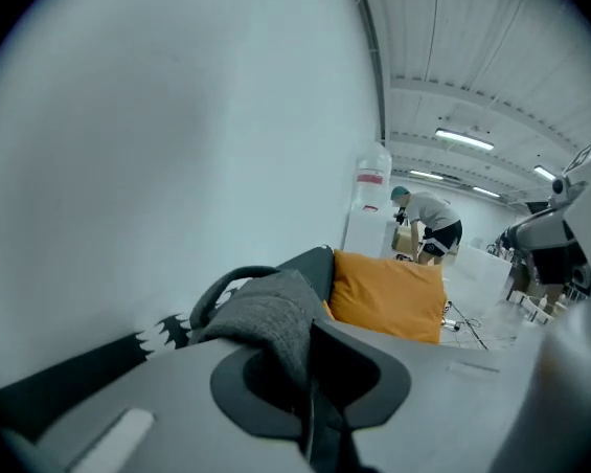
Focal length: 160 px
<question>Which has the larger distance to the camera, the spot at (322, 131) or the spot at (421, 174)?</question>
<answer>The spot at (421, 174), it's more distant.</answer>
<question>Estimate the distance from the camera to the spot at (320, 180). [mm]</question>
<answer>The camera is 600 mm from the spot at (320, 180).</answer>
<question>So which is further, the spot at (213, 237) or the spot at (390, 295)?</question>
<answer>Farther: the spot at (390, 295)</answer>
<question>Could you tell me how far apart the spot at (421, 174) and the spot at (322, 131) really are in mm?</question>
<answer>5702 mm or so.</answer>
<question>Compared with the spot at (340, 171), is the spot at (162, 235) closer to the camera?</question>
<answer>yes</answer>
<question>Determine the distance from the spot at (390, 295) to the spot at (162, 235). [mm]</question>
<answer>Best guess: 686 mm.</answer>
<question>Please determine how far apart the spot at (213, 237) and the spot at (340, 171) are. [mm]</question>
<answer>About 743 mm.</answer>
